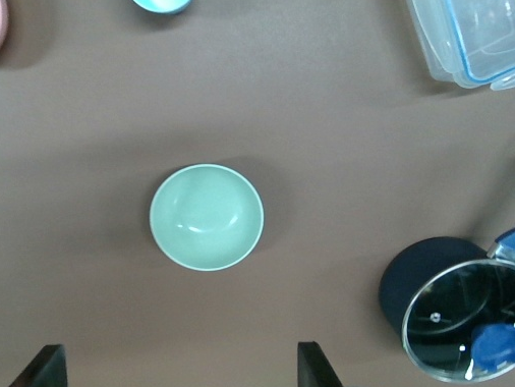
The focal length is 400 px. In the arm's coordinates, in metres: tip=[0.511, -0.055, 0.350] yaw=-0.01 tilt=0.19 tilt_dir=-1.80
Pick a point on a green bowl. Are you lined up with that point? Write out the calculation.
Green bowl: pixel (205, 208)
Where the gripper would land: (208, 170)
Gap right in the picture ≈ -0.005 m
Gap up in the picture ≈ -0.051 m
Picture right, in the arm's axes = (cos(yaw), sin(yaw)) = (cos(-0.01), sin(-0.01)) = (1.000, -0.010)
Picture up, in the arm's axes = (-sin(yaw), cos(yaw)) = (0.010, 1.000)
Move = gap right × picture right + gap up × picture up = -0.005 × (1.000, -0.010) + (-0.051) × (0.010, 1.000) = (-0.006, -0.051) m
New position = tip + move = (0.511, -0.055) + (-0.006, -0.051) = (0.505, -0.106) m
Distance to move = √((-0.006)² + (-0.051)²) = 0.051 m
Lined up (within 0.02 m)? 0.051 ≥ 0.02, so no
